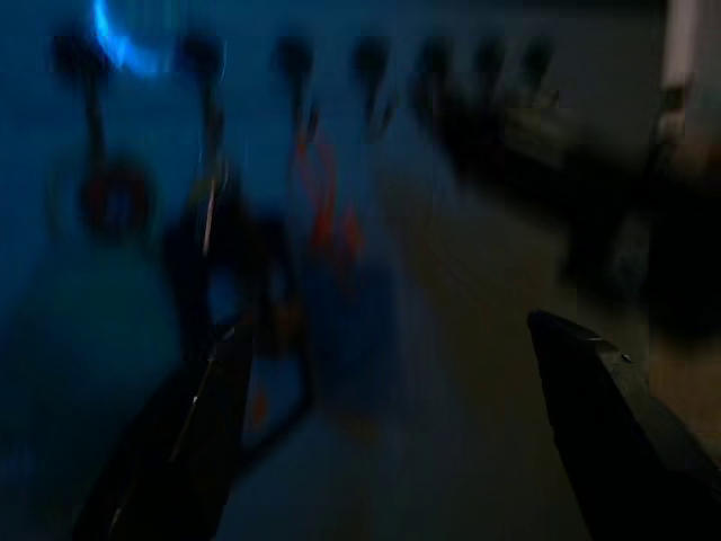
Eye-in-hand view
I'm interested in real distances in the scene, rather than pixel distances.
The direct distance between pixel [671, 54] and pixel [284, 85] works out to 35 cm.
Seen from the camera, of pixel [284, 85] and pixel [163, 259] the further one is pixel [284, 85].
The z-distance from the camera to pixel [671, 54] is 38 cm.
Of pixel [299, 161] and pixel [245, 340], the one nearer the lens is pixel [245, 340].
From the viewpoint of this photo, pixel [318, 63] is 22 cm away.
